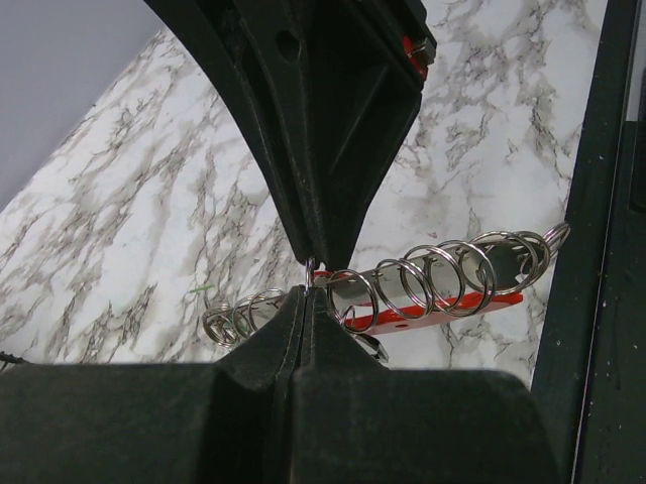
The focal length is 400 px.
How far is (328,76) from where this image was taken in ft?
0.454

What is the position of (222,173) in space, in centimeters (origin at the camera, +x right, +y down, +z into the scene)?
(-13.0, -9.2, 49.9)

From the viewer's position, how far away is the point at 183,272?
1.429 feet

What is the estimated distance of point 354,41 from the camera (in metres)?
0.138

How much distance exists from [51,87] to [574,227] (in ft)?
2.397

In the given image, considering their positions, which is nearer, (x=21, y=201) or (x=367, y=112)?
(x=367, y=112)

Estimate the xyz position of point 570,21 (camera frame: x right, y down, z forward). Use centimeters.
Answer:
(30.4, -28.0, 48.6)

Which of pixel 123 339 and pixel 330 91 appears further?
pixel 123 339

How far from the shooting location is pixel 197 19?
129 millimetres

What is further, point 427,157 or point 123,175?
point 123,175

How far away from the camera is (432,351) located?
33.2 cm

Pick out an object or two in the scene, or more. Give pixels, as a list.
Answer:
- keyring [434, 311]

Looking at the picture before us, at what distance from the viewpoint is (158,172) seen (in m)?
0.530

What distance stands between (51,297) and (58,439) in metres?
0.531

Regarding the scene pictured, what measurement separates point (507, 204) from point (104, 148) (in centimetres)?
55.8

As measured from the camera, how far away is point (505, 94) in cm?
45.3

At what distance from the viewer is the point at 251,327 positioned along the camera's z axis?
0.168m

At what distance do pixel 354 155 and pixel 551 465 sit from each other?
13.2cm
